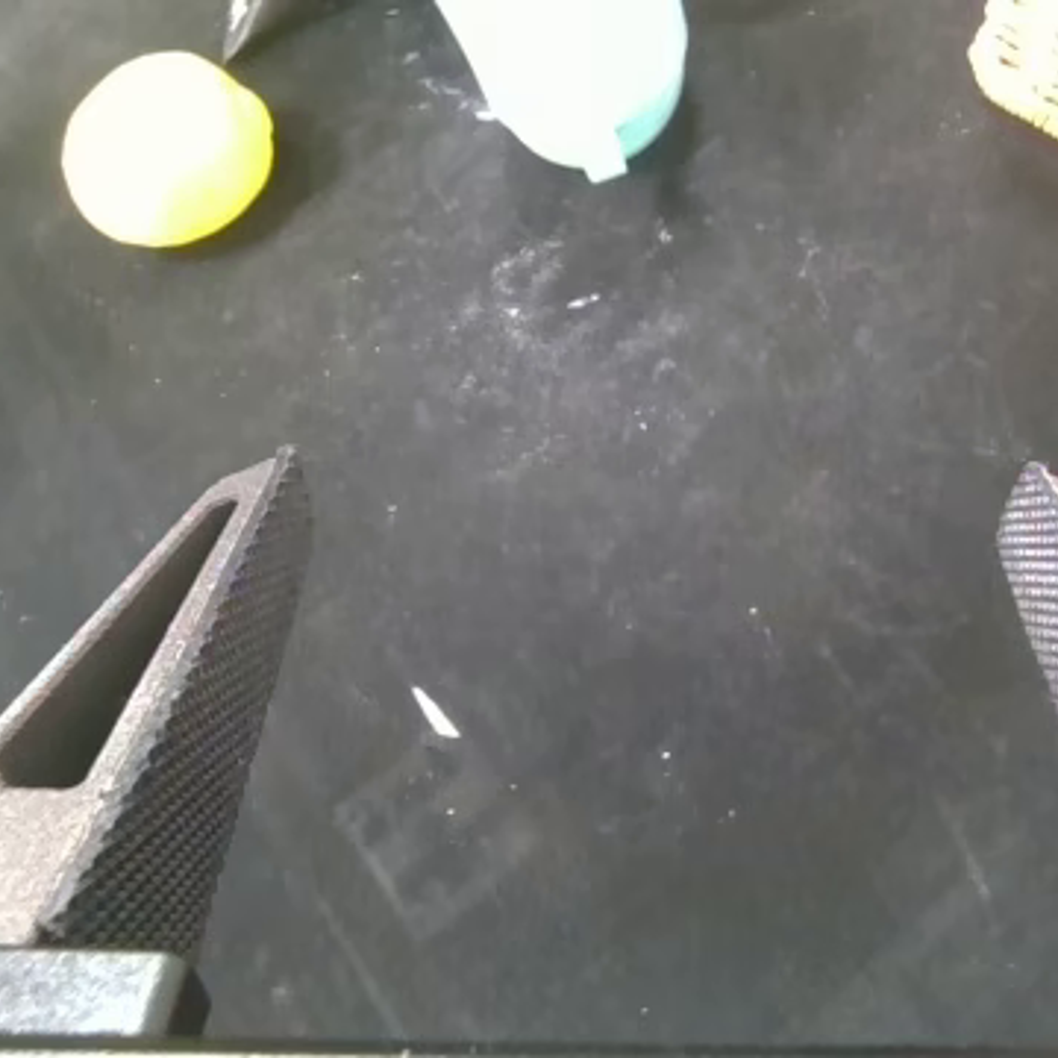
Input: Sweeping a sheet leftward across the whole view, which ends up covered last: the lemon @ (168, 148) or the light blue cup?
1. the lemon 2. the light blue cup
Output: 1.
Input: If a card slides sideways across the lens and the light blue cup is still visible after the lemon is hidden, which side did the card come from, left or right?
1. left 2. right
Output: 1.
